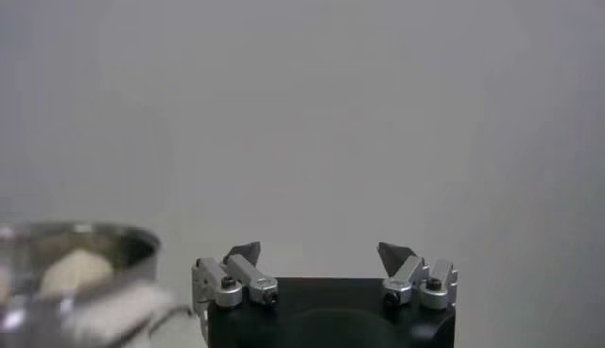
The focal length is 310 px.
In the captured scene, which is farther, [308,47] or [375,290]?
[308,47]

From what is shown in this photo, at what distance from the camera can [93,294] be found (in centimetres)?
28.2

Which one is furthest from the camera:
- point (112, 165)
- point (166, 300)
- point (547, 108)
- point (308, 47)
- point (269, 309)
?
point (112, 165)

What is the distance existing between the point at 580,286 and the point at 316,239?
416mm

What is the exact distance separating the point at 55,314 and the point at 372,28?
1.865ft

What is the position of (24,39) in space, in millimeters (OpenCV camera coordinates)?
(-694, -335, 758)

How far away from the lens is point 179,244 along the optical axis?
2.122 feet

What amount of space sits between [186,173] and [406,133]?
43.8 cm

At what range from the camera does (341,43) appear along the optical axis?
55.2 cm

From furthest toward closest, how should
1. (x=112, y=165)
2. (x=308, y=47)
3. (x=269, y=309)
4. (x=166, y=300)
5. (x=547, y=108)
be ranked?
(x=112, y=165) → (x=308, y=47) → (x=547, y=108) → (x=166, y=300) → (x=269, y=309)

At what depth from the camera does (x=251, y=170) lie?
60.0 cm

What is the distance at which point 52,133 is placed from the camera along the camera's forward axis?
73.7 centimetres

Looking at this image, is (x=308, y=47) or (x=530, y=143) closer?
(x=530, y=143)

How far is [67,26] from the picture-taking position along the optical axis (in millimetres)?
721

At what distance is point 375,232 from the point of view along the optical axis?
542mm

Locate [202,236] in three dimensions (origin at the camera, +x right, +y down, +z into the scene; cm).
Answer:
(-21.1, 12.6, 63.2)

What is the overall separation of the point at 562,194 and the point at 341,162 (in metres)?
0.344

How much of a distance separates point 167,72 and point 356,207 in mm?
481

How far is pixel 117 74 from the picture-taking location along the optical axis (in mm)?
685

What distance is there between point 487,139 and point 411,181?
134mm

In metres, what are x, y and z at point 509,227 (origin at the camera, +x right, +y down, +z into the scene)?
(0.325, 0.083, 0.489)

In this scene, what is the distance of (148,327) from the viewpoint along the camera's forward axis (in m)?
0.292

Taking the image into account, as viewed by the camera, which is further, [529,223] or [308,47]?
[308,47]
